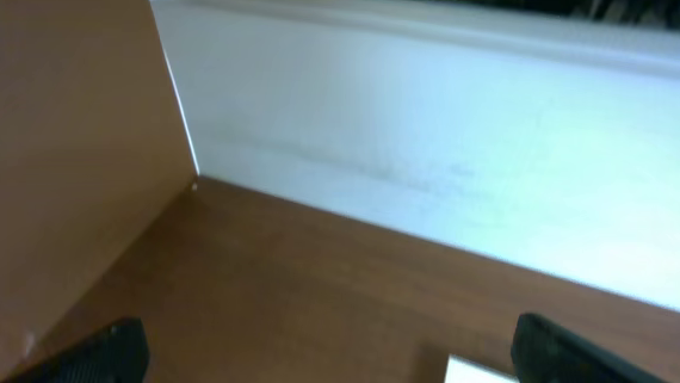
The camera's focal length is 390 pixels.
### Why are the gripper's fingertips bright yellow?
They aren't yellow; the gripper's fingertips look black or very dark.

### Between the brown panel @ column 57, row 137 and the white wall @ column 451, row 113, how far is it?
The white wall @ column 451, row 113 and the brown panel @ column 57, row 137 sit about 548 millimetres from each other.

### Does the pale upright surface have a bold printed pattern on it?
No, it looks mostly plain, with just a few faint smudges.

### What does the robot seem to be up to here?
Perhaps reaching toward a small white item

